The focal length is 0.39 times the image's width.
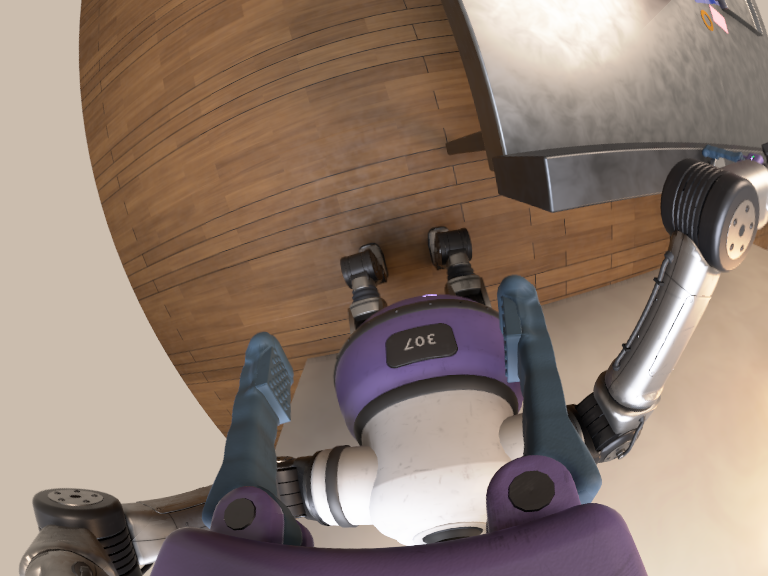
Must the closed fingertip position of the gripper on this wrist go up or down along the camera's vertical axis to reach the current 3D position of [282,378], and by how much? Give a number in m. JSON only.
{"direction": "down", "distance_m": 0.020}

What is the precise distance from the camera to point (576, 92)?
1.486ft

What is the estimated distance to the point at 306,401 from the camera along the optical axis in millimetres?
1325

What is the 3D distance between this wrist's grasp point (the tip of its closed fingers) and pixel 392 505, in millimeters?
281

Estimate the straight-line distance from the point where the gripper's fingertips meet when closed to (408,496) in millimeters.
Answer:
266

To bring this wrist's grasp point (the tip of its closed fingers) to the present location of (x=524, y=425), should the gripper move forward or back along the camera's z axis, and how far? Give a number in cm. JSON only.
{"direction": "back", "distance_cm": 6.6}

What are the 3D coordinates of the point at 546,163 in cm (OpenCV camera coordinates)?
(21.4, -16.4, 32.9)

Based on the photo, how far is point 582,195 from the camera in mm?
342

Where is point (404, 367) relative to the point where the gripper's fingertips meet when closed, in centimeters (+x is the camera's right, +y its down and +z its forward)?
(3.0, 10.2, 31.2)

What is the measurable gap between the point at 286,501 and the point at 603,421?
18.38 inches

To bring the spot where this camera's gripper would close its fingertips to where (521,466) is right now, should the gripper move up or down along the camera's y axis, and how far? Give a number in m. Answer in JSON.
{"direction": "down", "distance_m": 0.016}

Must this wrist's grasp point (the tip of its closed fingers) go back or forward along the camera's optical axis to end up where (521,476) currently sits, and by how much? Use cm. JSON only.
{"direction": "back", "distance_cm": 8.8}

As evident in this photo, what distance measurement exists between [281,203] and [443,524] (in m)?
1.375

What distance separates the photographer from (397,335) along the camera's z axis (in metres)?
0.506

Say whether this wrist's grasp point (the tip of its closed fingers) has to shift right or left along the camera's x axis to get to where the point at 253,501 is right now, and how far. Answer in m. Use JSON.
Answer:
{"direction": "left", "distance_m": 0.033}

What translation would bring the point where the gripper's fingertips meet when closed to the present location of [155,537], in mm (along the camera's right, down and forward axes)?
(-215, 213, 13)

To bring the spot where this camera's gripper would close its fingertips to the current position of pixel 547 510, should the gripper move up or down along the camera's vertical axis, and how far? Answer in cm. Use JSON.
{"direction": "down", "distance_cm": 2.0}

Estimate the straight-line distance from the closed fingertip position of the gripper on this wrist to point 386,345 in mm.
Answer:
372

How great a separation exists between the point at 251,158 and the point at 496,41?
1.184m

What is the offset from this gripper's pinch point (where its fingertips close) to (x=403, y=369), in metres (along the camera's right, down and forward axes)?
(0.028, 0.105, 0.310)
